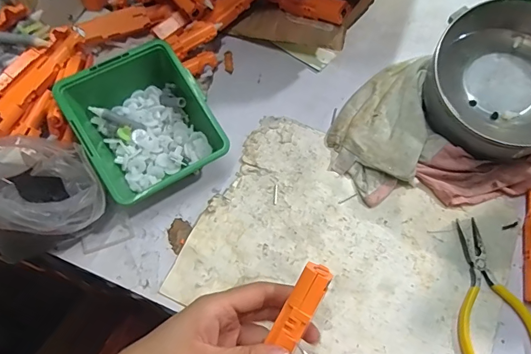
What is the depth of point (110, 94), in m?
0.34
